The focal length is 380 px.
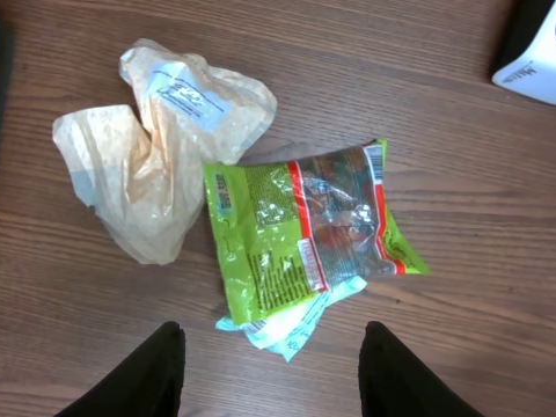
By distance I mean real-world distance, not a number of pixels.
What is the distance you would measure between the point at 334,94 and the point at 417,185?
123mm

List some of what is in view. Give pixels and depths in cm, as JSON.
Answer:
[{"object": "green packet", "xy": [300, 232], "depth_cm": 33.8}, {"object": "pale packet", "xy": [283, 330], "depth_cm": 33.7}, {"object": "crumpled beige bag", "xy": [156, 152], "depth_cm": 30.0}]

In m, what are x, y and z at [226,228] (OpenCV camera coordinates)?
(-0.046, 0.018, 0.331)

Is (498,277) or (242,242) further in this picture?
(498,277)

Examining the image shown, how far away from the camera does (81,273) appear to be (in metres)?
0.364

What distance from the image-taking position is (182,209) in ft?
1.062

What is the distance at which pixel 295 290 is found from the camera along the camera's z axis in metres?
0.331

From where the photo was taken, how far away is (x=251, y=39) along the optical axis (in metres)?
0.357

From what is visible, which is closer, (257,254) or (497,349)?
(257,254)

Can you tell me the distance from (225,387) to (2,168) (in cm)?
30.7

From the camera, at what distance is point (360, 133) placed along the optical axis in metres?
0.372

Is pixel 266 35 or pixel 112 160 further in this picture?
pixel 266 35

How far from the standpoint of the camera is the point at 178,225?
0.329 metres

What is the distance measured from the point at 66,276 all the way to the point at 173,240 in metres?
0.125

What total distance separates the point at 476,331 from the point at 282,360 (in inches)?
8.14

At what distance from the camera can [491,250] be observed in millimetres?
391

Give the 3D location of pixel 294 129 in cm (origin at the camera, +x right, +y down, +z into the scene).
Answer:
(1.6, -7.7, 36.7)

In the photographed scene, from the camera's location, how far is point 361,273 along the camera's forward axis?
33.6 centimetres
